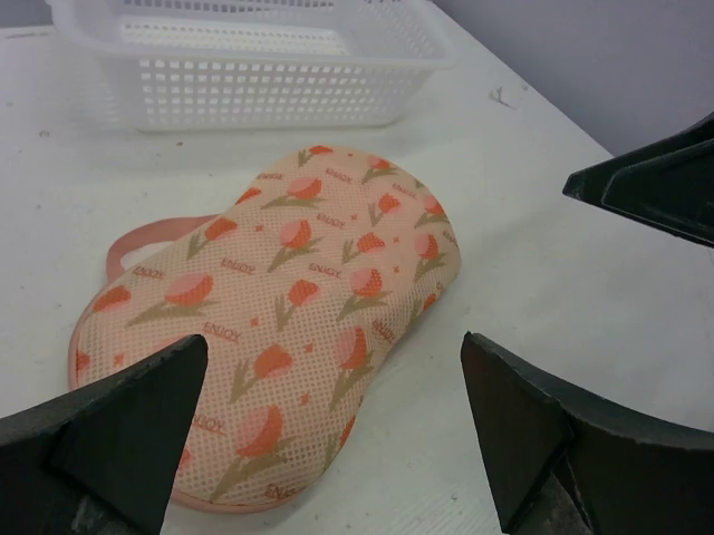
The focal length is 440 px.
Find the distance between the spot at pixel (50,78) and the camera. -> 40.2 cm
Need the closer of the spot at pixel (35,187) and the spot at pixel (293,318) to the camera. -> the spot at pixel (293,318)
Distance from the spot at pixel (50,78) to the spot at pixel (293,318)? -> 35.1 cm
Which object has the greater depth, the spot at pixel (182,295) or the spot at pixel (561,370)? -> the spot at pixel (561,370)
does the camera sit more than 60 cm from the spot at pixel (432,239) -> no
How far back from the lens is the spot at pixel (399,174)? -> 39.0 cm
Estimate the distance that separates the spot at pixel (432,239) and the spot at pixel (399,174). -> 7.3 cm
